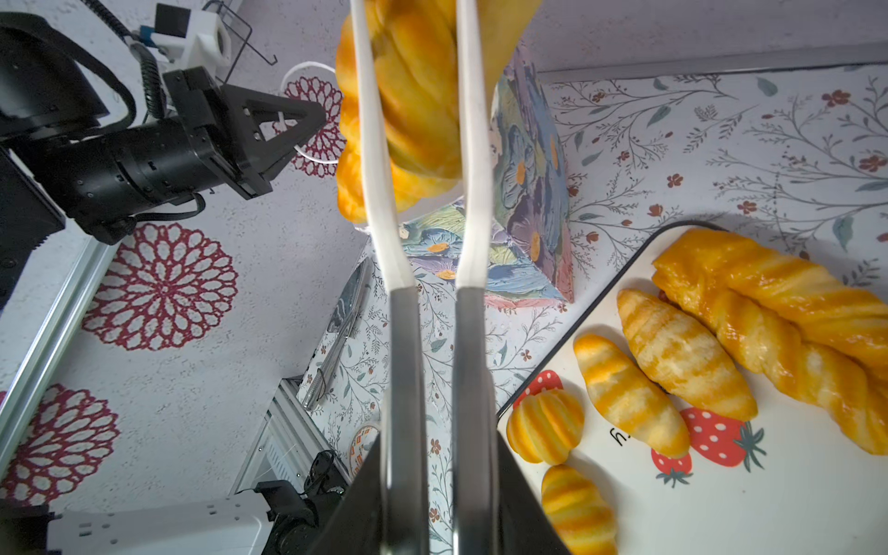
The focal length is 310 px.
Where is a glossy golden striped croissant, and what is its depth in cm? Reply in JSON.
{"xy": [682, 359], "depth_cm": 28.8}
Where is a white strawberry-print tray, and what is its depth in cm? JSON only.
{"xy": [775, 486], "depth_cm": 26.5}
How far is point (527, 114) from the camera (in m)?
0.263
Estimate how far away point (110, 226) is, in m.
0.257
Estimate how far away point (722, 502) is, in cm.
27.9
